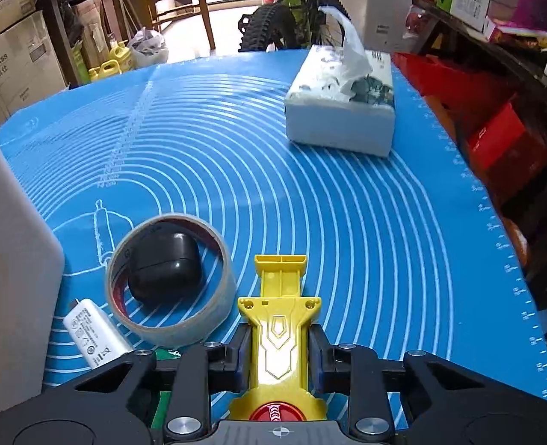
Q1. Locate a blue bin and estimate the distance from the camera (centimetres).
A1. not in this picture

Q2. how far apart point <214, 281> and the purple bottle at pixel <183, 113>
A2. not visible

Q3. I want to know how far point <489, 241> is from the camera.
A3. roughly 19.9 cm

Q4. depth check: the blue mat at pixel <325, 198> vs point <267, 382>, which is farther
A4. the blue mat at pixel <325, 198>

